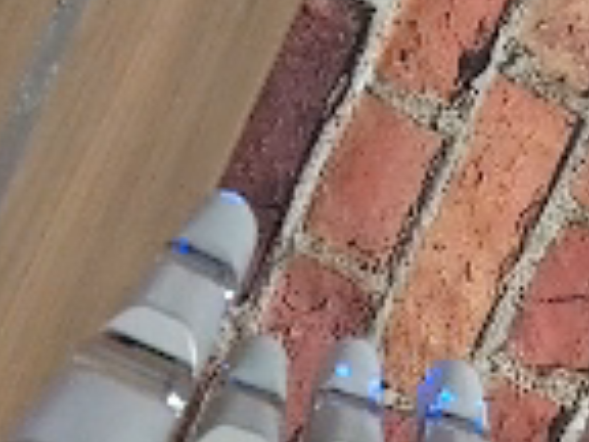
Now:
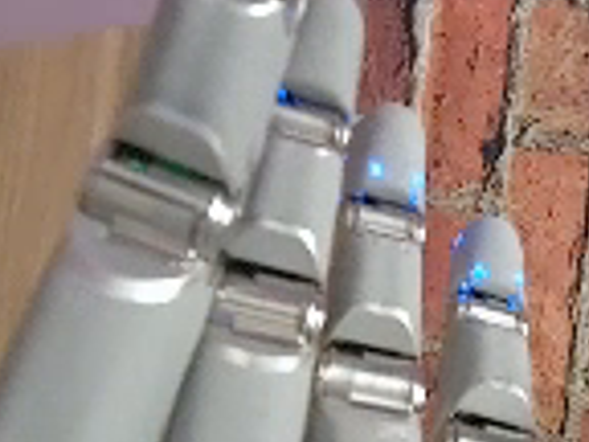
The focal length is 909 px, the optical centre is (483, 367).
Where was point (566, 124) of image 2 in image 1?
[563, 71]
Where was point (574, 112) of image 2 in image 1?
[576, 61]
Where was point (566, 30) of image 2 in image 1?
out of view
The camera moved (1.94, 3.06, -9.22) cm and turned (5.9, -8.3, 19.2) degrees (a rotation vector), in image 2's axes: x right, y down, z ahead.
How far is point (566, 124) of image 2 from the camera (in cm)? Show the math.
In image 1: (563, 71)
Lens distortion: small, but non-square pixels can throw off triangulation
Estimated depth ≈ 64.0 cm
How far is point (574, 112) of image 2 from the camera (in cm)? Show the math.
In image 1: (576, 61)
Lens distortion: small, but non-square pixels can throw off triangulation
Estimated depth ≈ 64.0 cm
